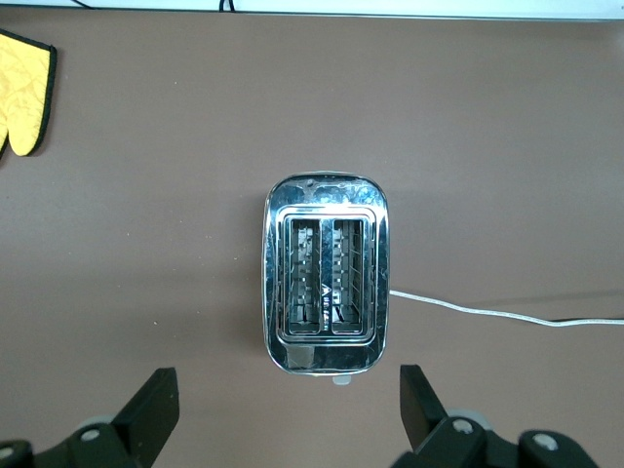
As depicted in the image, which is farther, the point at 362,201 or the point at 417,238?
the point at 417,238

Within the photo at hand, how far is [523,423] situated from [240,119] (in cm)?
71.9

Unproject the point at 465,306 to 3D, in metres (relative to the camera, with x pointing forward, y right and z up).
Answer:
(0.648, 0.260, -0.123)

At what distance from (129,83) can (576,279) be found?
83.2cm

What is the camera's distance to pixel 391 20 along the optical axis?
63.0 centimetres

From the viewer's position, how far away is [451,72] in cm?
63.5

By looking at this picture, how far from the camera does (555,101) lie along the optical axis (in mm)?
642

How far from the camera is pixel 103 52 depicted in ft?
2.021

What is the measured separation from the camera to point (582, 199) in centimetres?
64.9

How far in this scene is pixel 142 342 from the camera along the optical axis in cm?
63.1

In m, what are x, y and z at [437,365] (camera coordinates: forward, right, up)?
(0.650, 0.212, -0.224)

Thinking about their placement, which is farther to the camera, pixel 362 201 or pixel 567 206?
pixel 567 206

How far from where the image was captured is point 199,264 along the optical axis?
63.0cm

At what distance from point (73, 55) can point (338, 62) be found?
43.7cm

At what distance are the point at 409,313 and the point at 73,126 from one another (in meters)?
0.643

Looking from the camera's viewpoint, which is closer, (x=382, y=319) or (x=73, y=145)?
(x=382, y=319)

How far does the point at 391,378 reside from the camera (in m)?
0.648

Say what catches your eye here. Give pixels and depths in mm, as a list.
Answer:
- toaster [324,274]: 465 mm
